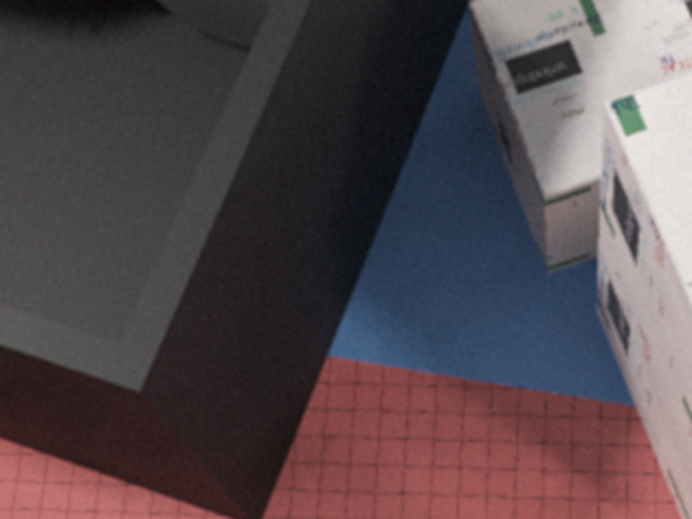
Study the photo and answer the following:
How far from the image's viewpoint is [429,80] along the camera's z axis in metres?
0.62

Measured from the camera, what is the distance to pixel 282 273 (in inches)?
20.37

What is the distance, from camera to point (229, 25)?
628 millimetres

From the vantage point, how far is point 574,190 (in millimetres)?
540

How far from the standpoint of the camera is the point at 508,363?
1.956 ft

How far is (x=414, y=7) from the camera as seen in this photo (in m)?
0.57

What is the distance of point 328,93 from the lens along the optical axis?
0.50 meters

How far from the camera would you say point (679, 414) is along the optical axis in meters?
0.50
